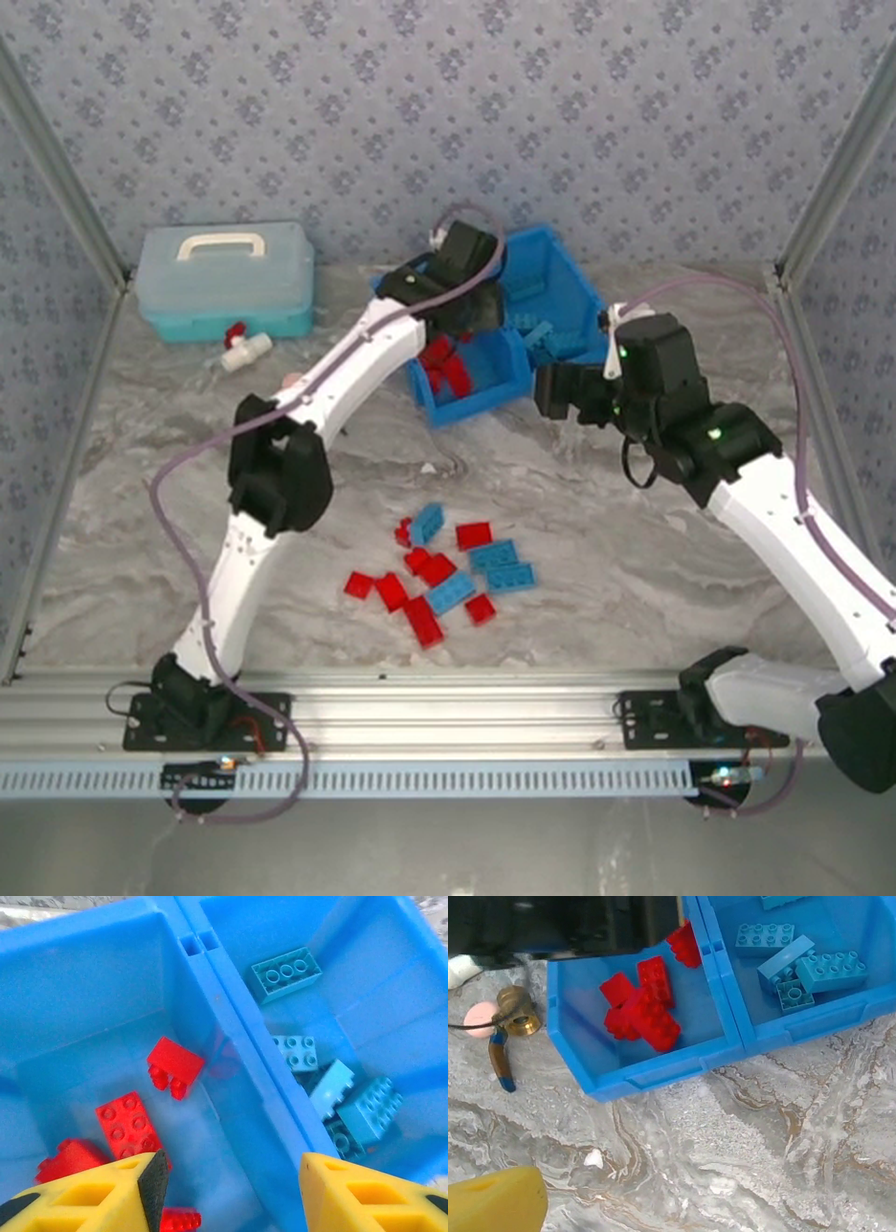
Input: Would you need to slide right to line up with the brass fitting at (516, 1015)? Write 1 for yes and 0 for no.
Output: 0
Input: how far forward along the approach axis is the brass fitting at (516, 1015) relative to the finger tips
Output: 13.1 inches
